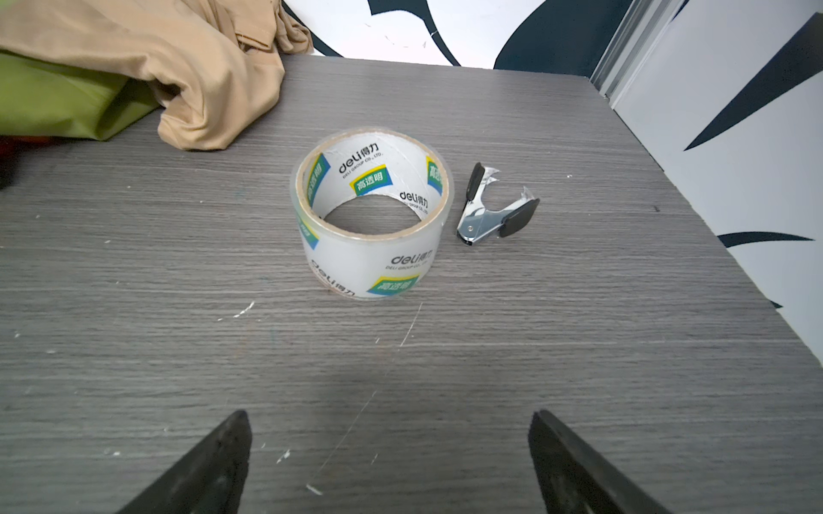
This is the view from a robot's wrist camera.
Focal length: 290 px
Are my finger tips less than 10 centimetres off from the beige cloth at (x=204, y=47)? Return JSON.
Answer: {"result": false}
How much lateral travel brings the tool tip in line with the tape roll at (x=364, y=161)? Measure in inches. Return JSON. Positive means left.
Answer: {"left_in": 0.7}
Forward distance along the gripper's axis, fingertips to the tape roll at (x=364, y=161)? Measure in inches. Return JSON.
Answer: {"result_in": 5.4}
